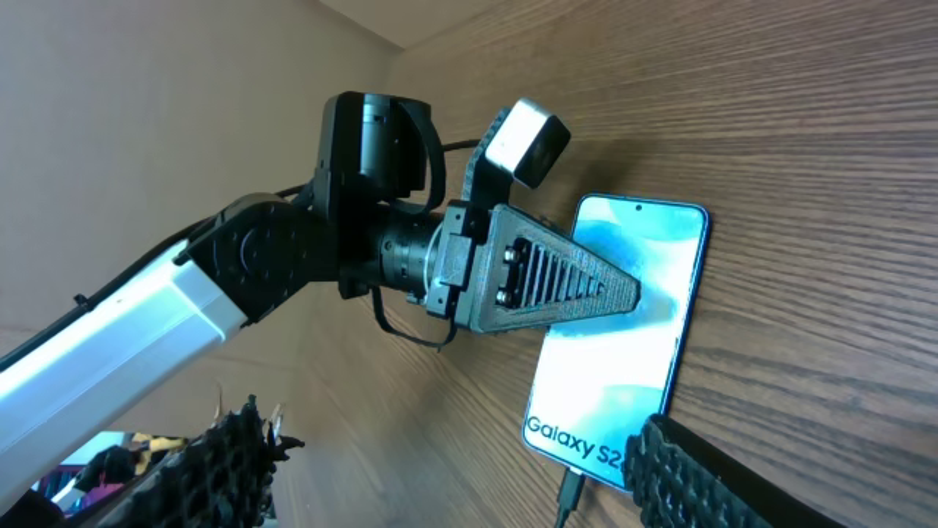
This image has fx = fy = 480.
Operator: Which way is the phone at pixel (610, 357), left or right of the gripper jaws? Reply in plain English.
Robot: Relative to the gripper, the phone at pixel (610, 357) is on the right.
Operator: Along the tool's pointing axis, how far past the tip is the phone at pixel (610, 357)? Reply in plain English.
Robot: The along-axis distance from the fingertips to the phone at pixel (610, 357) works out to 6.4 inches.
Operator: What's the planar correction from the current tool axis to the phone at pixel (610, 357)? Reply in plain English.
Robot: The sideways and vertical offset from the gripper's axis to the phone at pixel (610, 357) is 3.3 inches to the right and 3.8 inches down.
